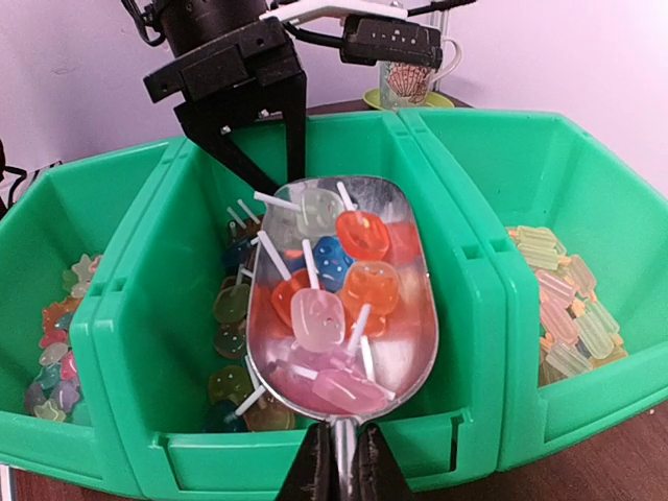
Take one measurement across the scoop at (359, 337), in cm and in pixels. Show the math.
Physical size ≈ 5.7 cm
Opposite edges: (247, 337), (437, 337)
Size in the image = 437 - 247 = 190 px
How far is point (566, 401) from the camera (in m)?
0.097
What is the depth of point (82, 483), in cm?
8.8
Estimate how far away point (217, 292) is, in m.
0.179
